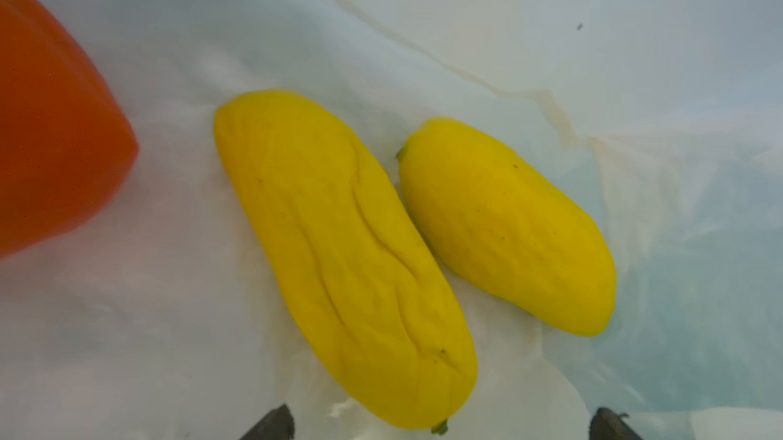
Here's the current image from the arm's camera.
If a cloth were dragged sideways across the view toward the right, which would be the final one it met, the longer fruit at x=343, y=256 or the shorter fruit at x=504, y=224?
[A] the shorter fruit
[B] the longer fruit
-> [A] the shorter fruit
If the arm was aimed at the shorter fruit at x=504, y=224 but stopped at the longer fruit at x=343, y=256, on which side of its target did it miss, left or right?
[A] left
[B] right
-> [A] left
